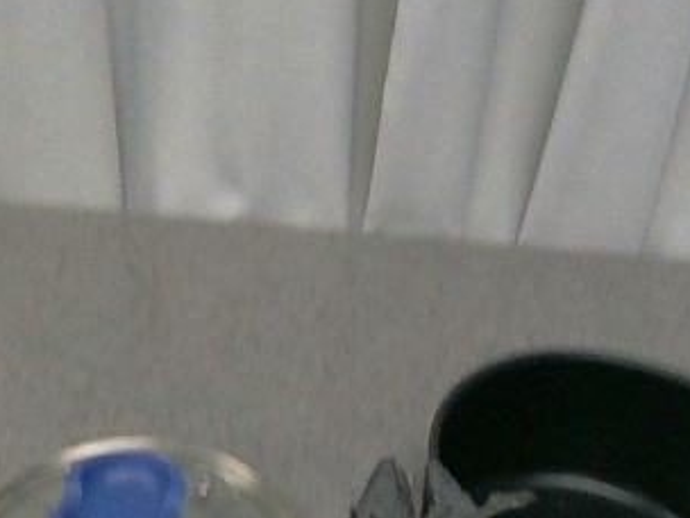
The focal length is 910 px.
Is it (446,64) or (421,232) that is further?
(421,232)

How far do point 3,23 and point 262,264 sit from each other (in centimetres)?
25.8

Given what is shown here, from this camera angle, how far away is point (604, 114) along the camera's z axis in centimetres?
67.3

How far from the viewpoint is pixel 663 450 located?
46.1 cm

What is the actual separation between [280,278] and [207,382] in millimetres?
134

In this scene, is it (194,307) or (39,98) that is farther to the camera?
(39,98)

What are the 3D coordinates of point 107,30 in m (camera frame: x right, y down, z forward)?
(-0.174, -0.166, 0.668)

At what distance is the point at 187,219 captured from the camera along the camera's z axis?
0.733 m

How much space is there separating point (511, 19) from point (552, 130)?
0.282ft

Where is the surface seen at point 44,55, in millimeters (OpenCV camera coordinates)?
(-223, -150, 674)

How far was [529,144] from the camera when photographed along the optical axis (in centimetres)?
70.6

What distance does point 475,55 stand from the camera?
65.9 centimetres

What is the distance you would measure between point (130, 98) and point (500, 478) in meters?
0.411

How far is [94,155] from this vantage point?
71.6 cm

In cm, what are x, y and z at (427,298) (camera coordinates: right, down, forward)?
(6.0, 3.0, 66.1)

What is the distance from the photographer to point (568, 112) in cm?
67.2

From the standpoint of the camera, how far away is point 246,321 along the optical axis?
0.616 meters

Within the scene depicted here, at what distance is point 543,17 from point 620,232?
0.187m

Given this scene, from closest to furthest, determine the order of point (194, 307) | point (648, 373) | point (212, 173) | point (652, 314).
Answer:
point (648, 373), point (194, 307), point (652, 314), point (212, 173)

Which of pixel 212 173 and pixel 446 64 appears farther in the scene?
pixel 212 173

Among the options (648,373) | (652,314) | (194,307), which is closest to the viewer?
(648,373)

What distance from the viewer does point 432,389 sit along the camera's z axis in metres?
0.569

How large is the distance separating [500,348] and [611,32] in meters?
0.230
